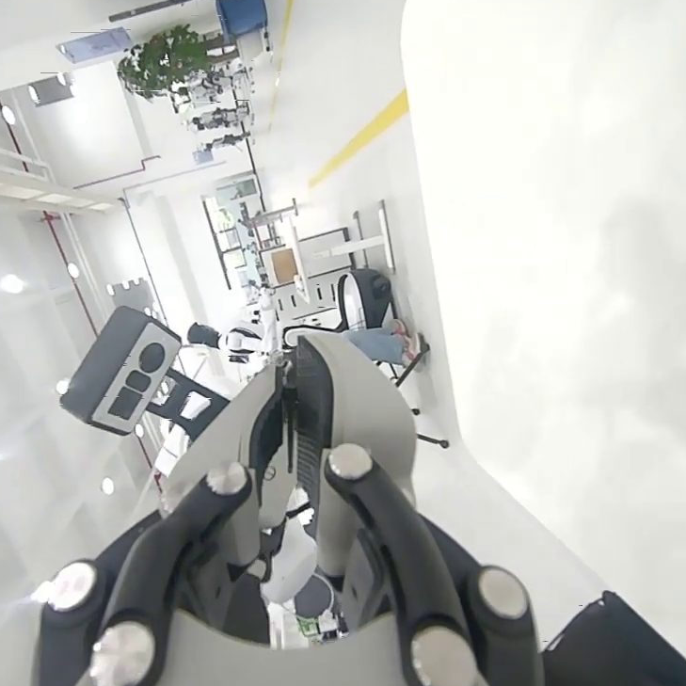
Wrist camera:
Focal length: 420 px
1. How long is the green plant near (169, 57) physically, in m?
1.040 meters
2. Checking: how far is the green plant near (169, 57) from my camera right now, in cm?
466.6 centimeters
